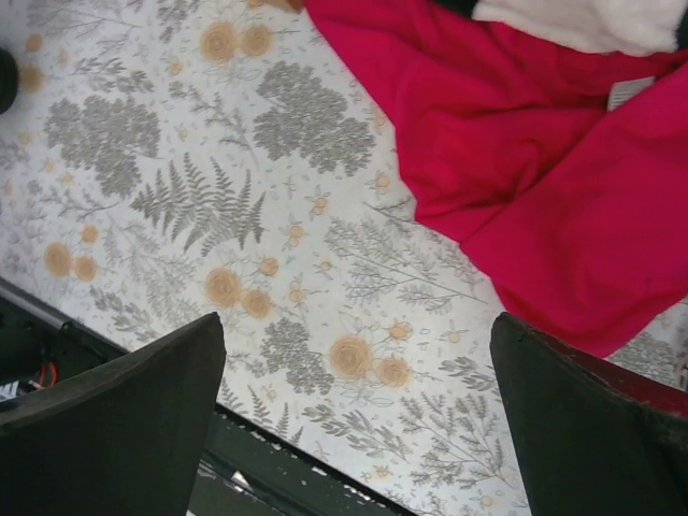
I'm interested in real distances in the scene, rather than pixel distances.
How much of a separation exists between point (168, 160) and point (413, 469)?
385 millimetres

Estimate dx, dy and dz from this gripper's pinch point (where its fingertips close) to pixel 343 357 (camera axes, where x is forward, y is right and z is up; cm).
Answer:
(28.6, -0.4, -7.3)

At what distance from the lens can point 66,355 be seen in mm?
529

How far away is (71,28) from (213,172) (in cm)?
23.4

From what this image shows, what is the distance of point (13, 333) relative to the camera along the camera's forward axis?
517mm

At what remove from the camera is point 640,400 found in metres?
0.075

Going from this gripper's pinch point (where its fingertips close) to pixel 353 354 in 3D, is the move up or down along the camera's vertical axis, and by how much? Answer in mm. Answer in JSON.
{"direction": "down", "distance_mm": 69}

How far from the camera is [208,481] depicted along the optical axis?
0.488 meters

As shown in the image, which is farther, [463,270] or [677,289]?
[463,270]

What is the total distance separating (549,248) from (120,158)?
0.431 metres

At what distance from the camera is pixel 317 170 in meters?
0.430

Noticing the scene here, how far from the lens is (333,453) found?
44.5 centimetres

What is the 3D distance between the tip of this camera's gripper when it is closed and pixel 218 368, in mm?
45

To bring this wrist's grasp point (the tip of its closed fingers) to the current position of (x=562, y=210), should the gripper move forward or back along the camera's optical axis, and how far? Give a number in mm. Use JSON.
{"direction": "forward", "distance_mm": 193}

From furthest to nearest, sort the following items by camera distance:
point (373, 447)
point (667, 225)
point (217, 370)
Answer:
point (373, 447), point (667, 225), point (217, 370)

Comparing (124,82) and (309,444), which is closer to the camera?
(309,444)

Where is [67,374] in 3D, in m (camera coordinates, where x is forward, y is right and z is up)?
(0.527, -0.311, -0.131)

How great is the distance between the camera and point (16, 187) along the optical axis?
0.547 metres

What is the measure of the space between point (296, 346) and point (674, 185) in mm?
333

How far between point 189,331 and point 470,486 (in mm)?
370

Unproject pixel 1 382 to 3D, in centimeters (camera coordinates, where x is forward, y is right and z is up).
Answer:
(48.7, -35.4, -12.9)

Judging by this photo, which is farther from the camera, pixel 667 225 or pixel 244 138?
pixel 244 138

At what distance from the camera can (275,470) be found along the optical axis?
1.526 feet

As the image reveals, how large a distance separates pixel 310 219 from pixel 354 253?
0.053 meters

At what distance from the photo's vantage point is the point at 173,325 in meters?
0.492

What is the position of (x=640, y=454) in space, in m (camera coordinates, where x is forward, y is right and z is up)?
(0.068, 0.045, -0.030)

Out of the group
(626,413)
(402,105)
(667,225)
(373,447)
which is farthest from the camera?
(373,447)
